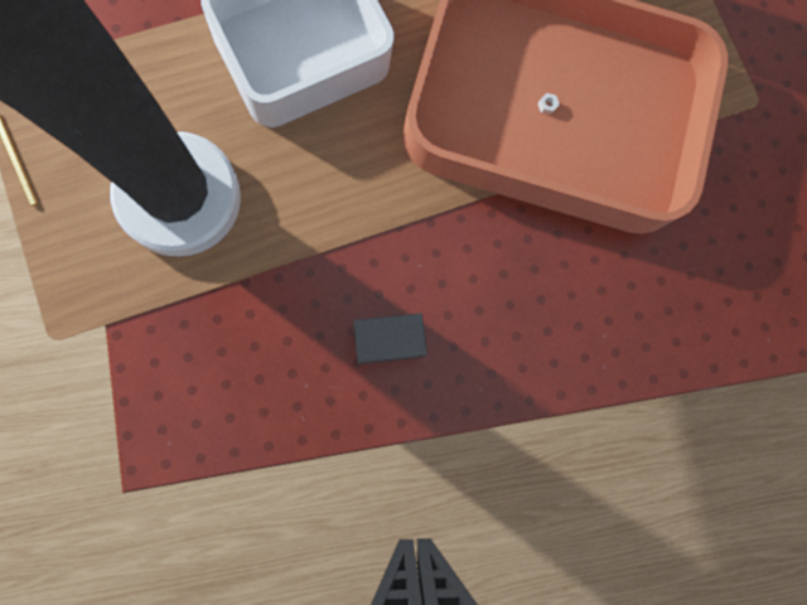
**Question:** Along the approach axis only, how far from the fingertips to the tray seen at x=602, y=120?
(A) 8.4 inches
(B) 24.0 inches
(C) 14.2 inches
**Answer:** C

**Question:** Distance the end effector must still advance to come level with the spot at pixel x=455, y=260?
(A) 18.9 inches
(B) 12.5 inches
**Answer:** B

**Question:** I need to line up with the nut. How far sideways?
(A) right: 5.2 inches
(B) left: 5.2 inches
**Answer:** A

**Question:** In this wrist-cam shot, is the tray seen at x=299, y=52 on the left or the right side of the fingers?
(A) right
(B) left
**Answer:** B

**Question:** Would a move to the left bring the gripper in line with the driver bit?
(A) No
(B) Yes
**Answer:** B

**Question:** how far till the fingertips are even with the nut
(A) 6.5 inches
(B) 14.2 inches
**Answer:** B

**Question:** How far across, left or right, is the tray seen at x=602, y=120 from the jaws?
(A) left: 6.8 inches
(B) right: 6.8 inches
**Answer:** B

